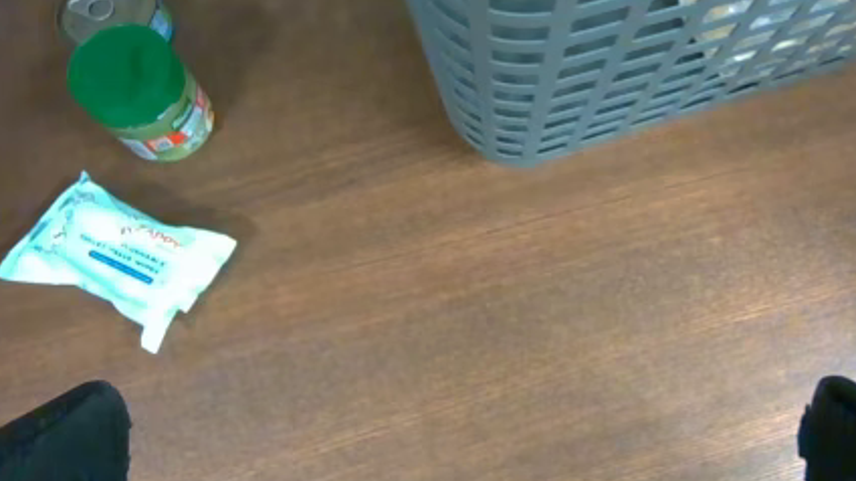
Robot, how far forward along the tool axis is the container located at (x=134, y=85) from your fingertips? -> 32.8 cm
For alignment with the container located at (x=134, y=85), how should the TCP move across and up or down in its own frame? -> left: 22.6 cm, down: 5.4 cm
